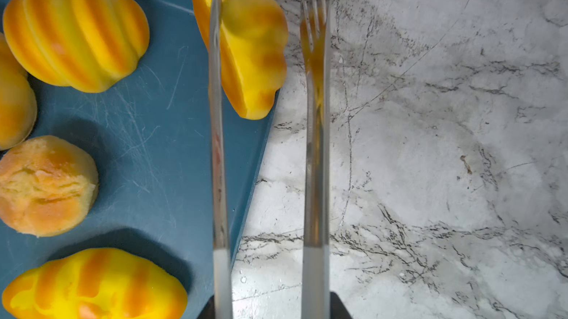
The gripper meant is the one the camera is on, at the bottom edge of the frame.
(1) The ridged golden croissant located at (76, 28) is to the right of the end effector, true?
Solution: No.
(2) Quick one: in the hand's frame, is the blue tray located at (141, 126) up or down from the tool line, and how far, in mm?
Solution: 30 mm up.
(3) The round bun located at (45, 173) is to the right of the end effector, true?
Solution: No.
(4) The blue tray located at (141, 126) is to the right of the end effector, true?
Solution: No.
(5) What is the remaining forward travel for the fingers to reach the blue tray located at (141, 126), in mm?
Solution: 131 mm.
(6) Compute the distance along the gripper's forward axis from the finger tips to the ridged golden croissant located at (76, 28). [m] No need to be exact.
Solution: 0.11 m.
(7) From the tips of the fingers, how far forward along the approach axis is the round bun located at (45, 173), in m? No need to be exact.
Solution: 0.08 m.
